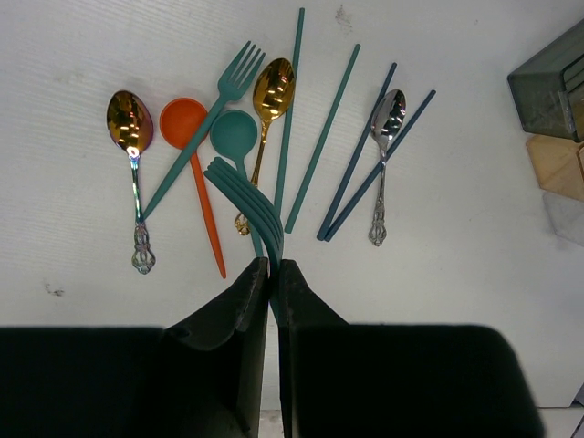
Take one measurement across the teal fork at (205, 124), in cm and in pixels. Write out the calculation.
Actual size: about 17.5 cm
Edge pixels: (144, 217), (256, 49)
Apparent size = sqrt((256 - 144)^2 + (217 - 49)^2) = 202 px
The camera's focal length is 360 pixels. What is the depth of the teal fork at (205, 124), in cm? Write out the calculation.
Distance = focal length * actual size / apparent size = 360 * 17.5 / 202 = 31.2 cm
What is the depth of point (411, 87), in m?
0.347
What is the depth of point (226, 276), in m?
0.362
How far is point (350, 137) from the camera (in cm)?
34.8
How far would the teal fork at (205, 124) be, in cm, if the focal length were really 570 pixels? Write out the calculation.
Distance = focal length * actual size / apparent size = 570 * 17.5 / 202 = 49.4 cm
